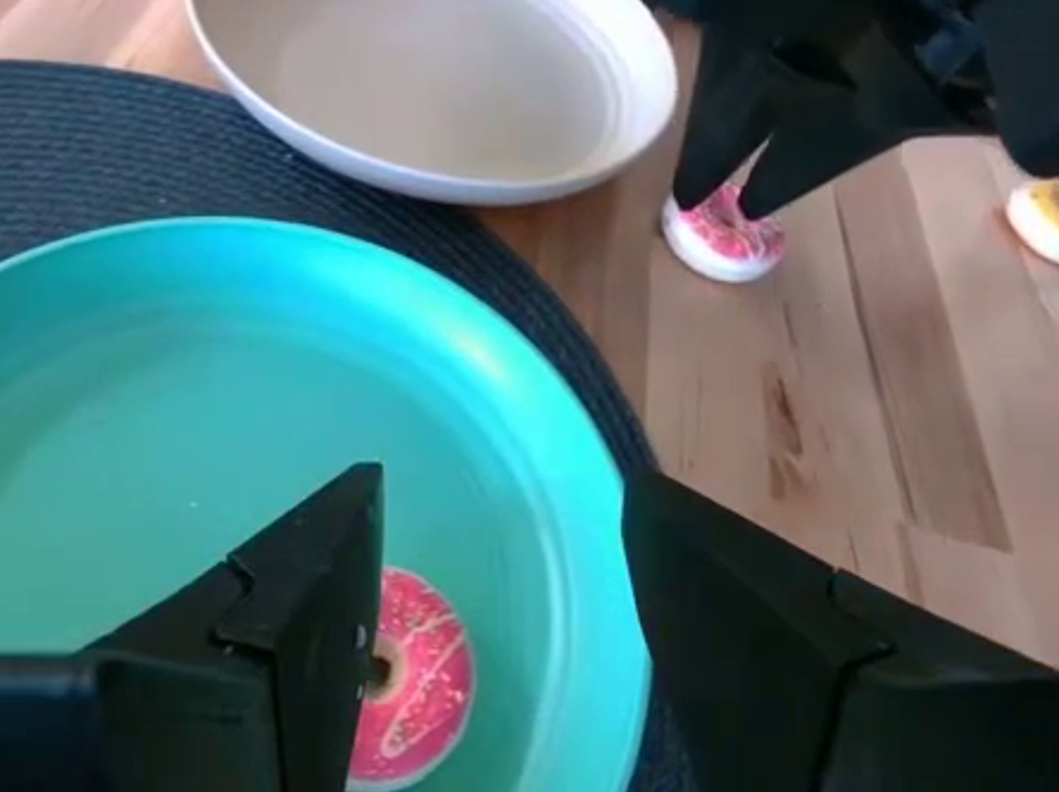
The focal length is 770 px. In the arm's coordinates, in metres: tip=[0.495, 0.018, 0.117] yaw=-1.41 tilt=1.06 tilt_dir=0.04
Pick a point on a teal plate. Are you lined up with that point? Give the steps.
Teal plate: at (41, 415)
Going straight down, the gripper lands at: (417, 695)
Gap right in the image ≈ -0.102 m
Gap up in the image ≈ 0.068 m
Image right, in the arm's axes = (cos(yaw), sin(yaw)) = (cos(-1.41), sin(-1.41)) = (0.160, -0.987)
Image up, in the arm's axes = (-sin(yaw), cos(yaw)) = (0.987, 0.160)
Move = gap right * image right + gap up * image up = -0.102 * (0.160, -0.987) + 0.068 * (0.987, 0.160) = (0.051, 0.112) m
Goal = tip + move = (0.495, 0.018) + (0.051, 0.112) = (0.546, 0.130) m
Length of the move = sqrt(0.051^2 + 0.112^2) = 0.123 m
Lined up (within 0.02 m)? 0.123 >= 0.02, so no
